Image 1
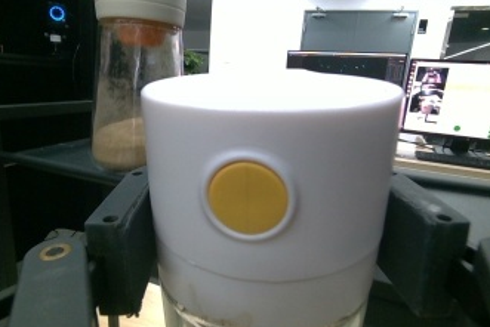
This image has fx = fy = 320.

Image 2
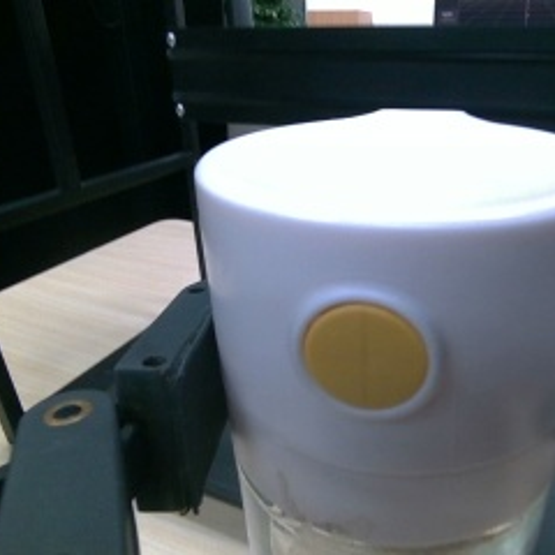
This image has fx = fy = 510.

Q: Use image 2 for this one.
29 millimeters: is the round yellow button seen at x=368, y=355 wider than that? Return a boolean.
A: False
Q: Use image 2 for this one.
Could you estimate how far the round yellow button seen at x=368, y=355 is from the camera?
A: Approximately 59 millimeters
